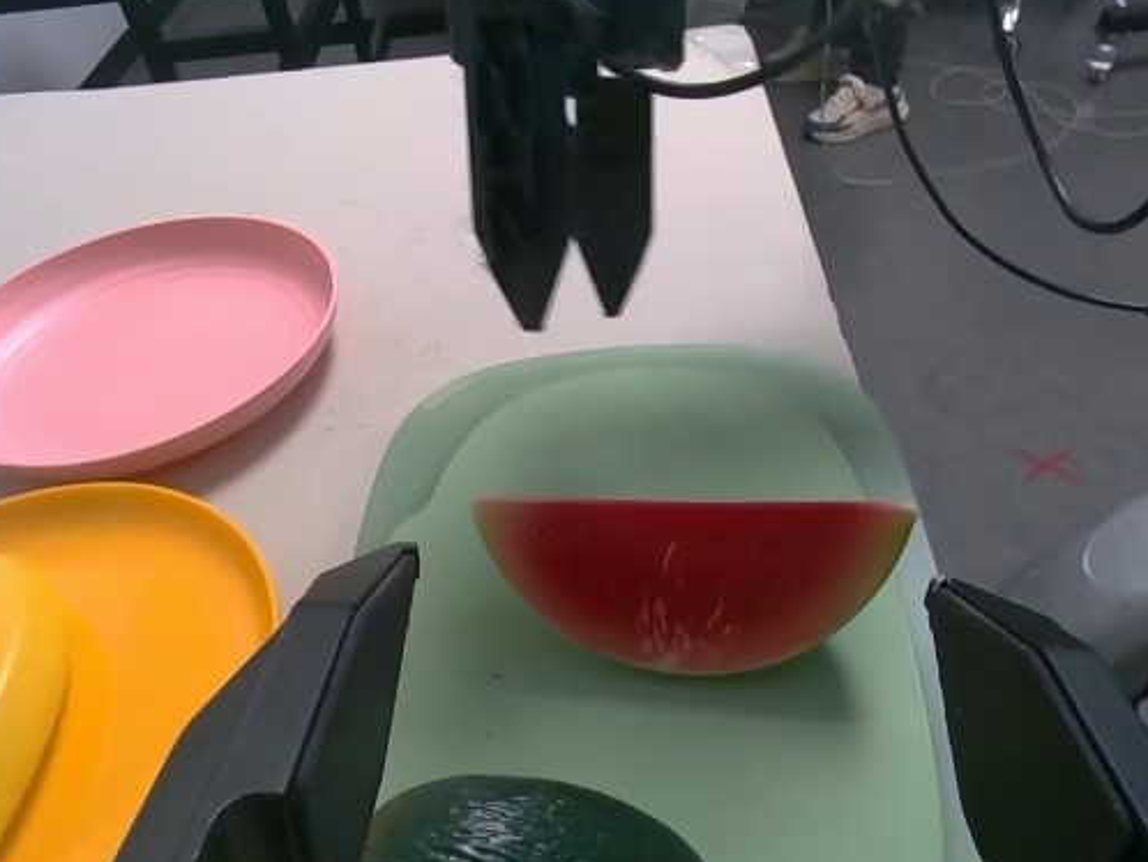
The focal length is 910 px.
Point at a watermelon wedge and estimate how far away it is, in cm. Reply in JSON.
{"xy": [697, 588], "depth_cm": 27.7}
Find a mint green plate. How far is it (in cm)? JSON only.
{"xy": [805, 777], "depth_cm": 28.1}
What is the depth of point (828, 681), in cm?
30.3
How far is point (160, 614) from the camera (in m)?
0.351
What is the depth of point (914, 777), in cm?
27.6
